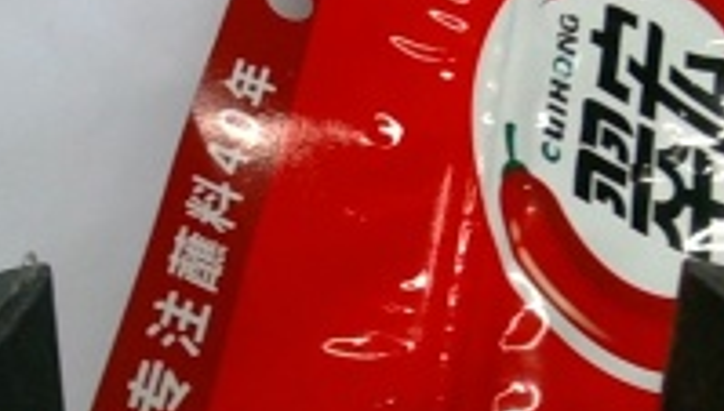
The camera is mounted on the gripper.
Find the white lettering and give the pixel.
column 209, row 256
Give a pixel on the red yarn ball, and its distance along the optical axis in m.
not in frame
